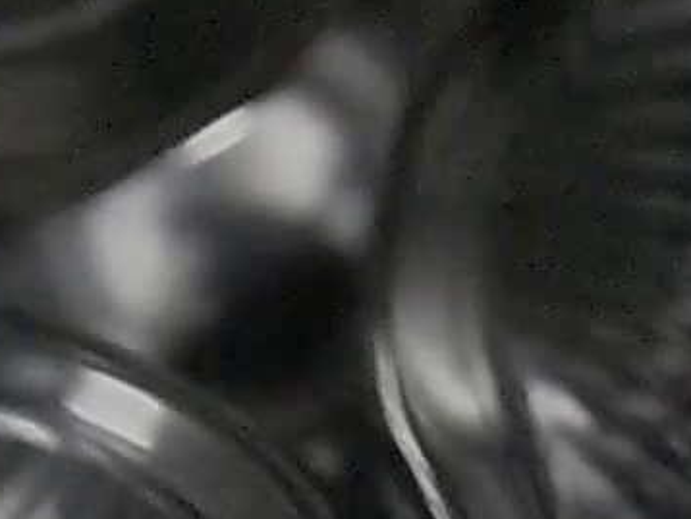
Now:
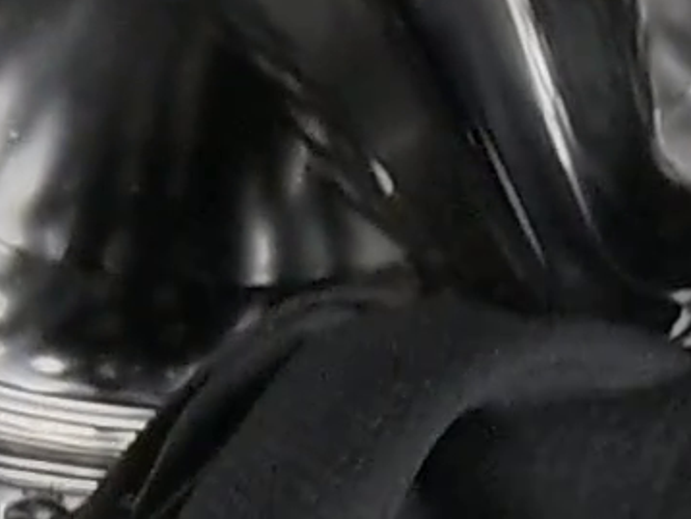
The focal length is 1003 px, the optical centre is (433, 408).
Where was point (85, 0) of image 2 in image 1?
[58, 489]
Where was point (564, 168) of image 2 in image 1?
out of view
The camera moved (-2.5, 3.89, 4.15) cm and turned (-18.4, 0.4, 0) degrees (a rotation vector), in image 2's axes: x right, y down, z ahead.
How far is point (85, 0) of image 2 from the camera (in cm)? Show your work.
Same point in image 1: (58, 489)
Lens distortion: too large to triangulate
Estimated depth ≈ 25.1 cm
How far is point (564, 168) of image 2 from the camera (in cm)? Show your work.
Same point in image 1: out of view, so can't triangulate
Estimated depth ≈ 31.2 cm
